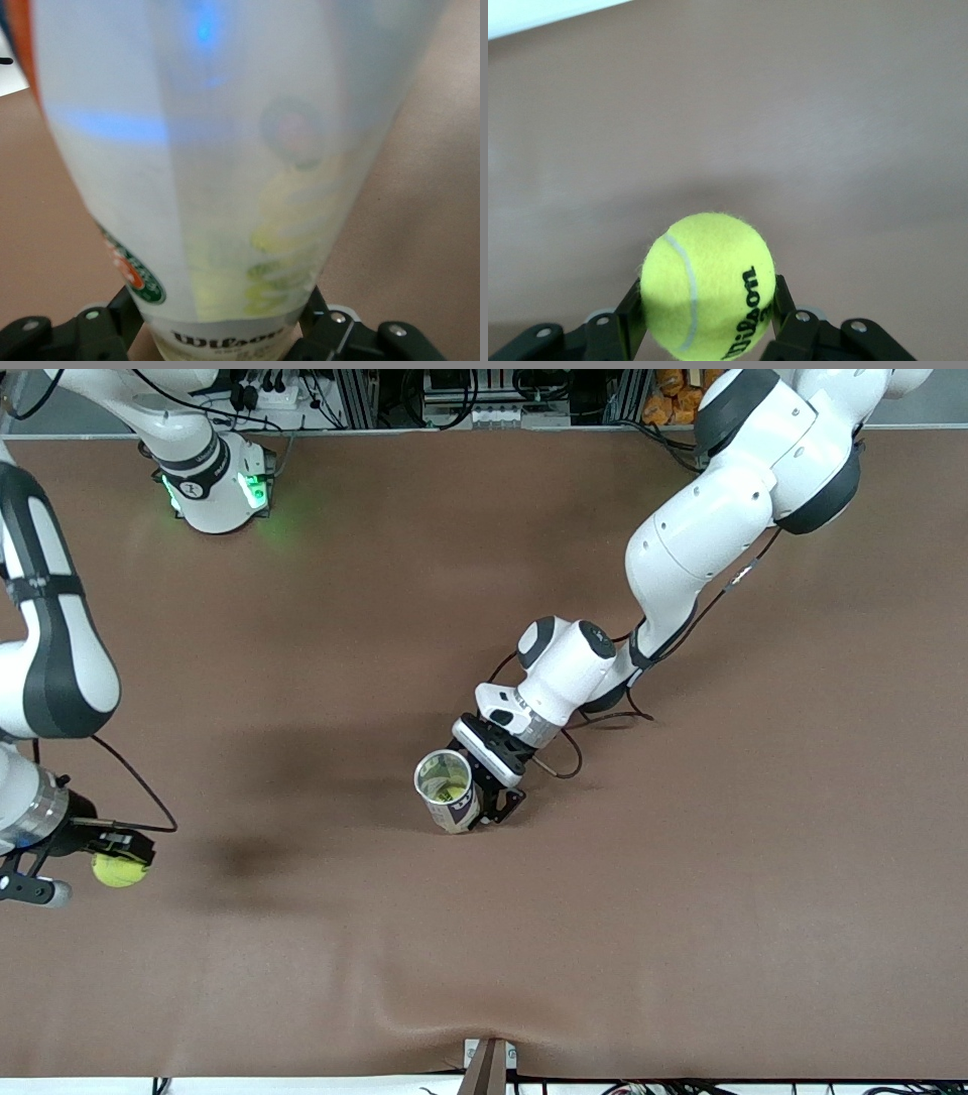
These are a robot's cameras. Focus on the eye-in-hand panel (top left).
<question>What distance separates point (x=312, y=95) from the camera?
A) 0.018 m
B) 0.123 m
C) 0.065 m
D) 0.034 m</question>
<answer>C</answer>
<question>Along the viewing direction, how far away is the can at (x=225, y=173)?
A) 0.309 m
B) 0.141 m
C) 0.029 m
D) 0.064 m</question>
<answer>D</answer>
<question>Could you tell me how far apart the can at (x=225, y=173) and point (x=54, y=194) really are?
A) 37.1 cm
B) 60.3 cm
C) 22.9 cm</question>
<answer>C</answer>
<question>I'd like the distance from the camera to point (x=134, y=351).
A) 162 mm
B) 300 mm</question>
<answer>A</answer>
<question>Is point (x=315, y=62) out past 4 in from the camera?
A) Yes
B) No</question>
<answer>B</answer>
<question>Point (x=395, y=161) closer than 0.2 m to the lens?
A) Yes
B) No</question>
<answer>B</answer>
